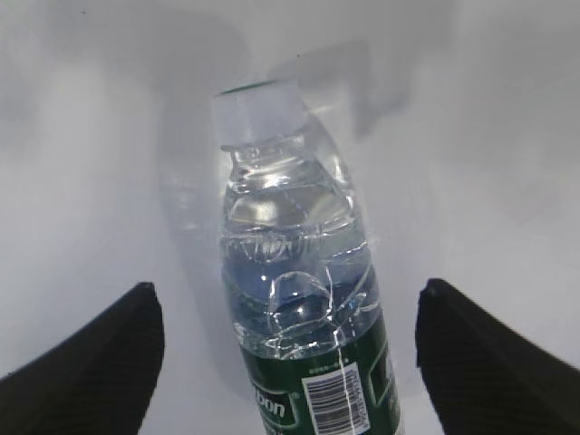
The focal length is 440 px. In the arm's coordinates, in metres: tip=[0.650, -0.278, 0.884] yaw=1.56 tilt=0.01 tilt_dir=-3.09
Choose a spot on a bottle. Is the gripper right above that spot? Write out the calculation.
Bottle: pixel (299, 272)
Where the gripper would land: (285, 228)
Offset right in the image ≈ 0.005 m
Offset up in the image ≈ -0.015 m
Image right, in the arm's axes = (cos(yaw), sin(yaw)) = (cos(1.56), sin(1.56)) = (0.011, 1.000)
Image up, in the arm's axes = (-sin(yaw), cos(yaw)) = (-1.000, 0.011)
Move = offset right × image right + offset up × image up = 0.005 × (0.011, 1.000) + (-0.015) × (-1.000, 0.011) = (0.015, 0.005) m
Target = tip + move = (0.650, -0.278) + (0.015, 0.005) = (0.665, -0.273) m
Distance to move = √(0.015² + 0.005²) = 0.016 m
Lined up (within 0.02 m)? 0.016 < 0.02, so yes
